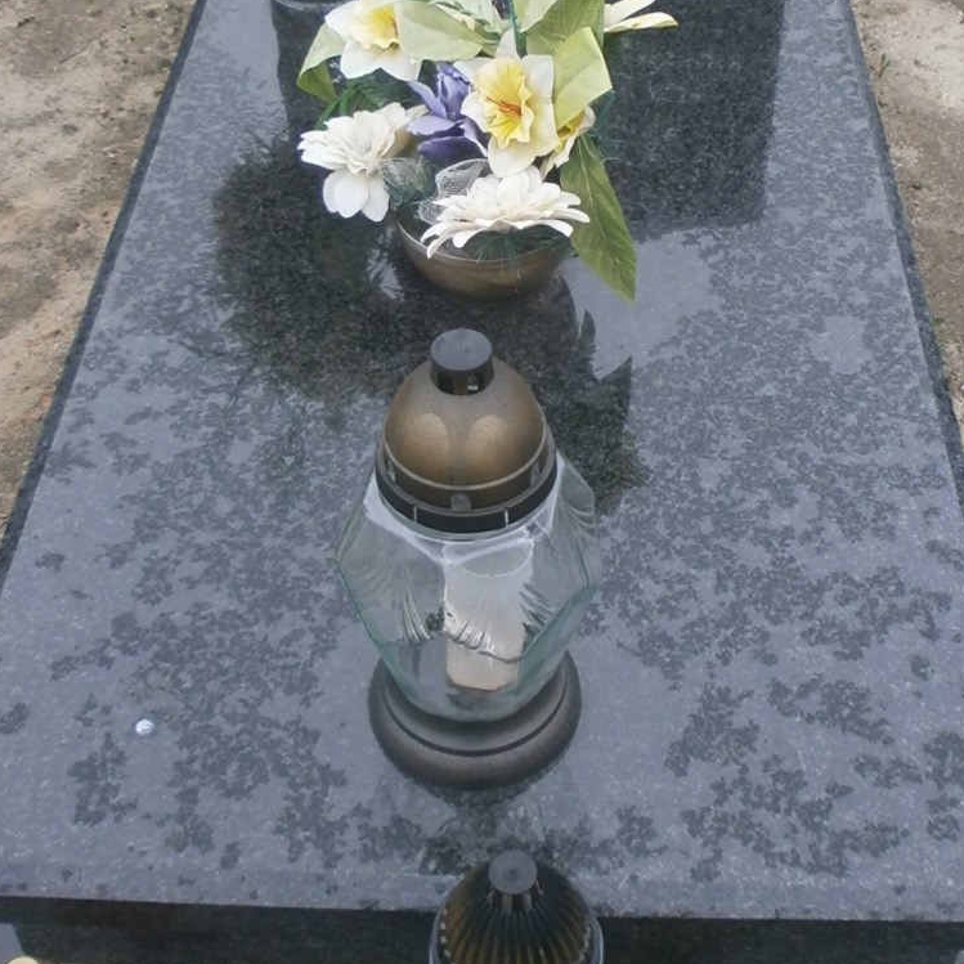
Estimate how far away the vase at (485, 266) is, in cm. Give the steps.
Endpoints: (398, 235), (569, 249)
Actual span ≈ 17.0 cm
Span in pixels = √((569 - 398)² + (249 - 235)²) = 172 px
Focal length ≈ 1600 px
Depth = focal length × actual span / span in pixels = 1600 × 17.0 / 172 = 158.1 cm
